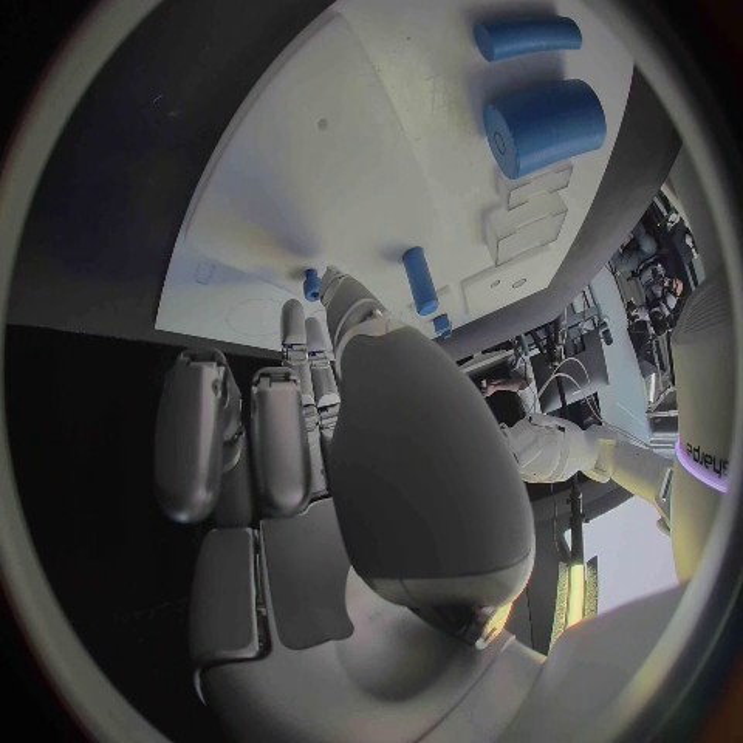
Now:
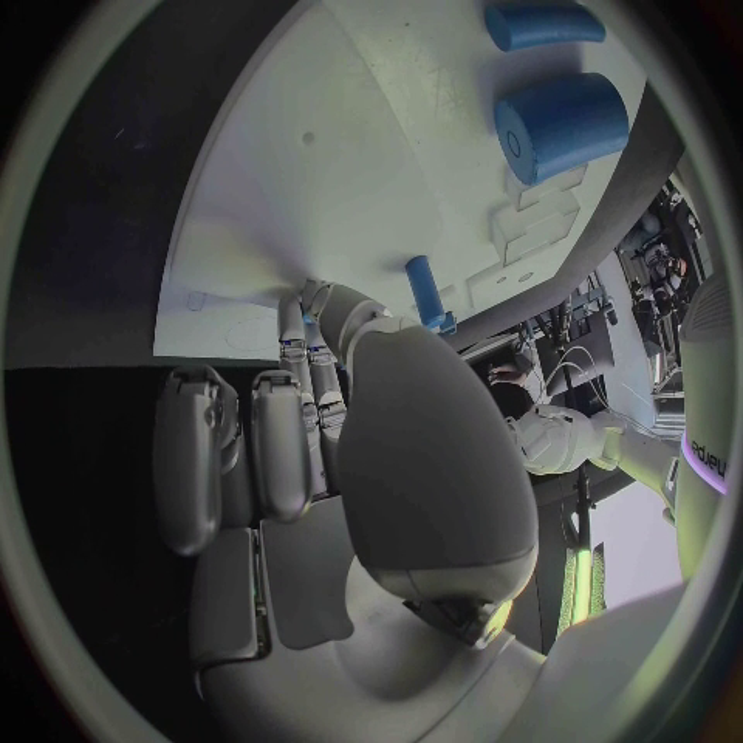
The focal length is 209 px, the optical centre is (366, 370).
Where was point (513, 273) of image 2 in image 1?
[506, 277]
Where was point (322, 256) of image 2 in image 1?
[327, 238]
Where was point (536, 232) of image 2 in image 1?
[526, 233]
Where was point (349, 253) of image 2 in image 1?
[351, 238]
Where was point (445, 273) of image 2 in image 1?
[440, 272]
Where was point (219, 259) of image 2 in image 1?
[233, 229]
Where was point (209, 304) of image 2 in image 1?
[216, 279]
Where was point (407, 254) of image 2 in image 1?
[405, 244]
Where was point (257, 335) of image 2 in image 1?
[259, 319]
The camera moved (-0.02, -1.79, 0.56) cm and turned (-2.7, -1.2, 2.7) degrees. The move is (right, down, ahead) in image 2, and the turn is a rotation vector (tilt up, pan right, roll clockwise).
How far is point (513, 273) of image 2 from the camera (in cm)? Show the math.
Match in image 1: (506, 277)
Lens distortion: too large to triangulate
Estimated depth ≈ 19.9 cm
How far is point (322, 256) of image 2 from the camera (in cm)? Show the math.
Match in image 1: (327, 238)
Lens distortion: too large to triangulate
Estimated depth ≈ 11.0 cm
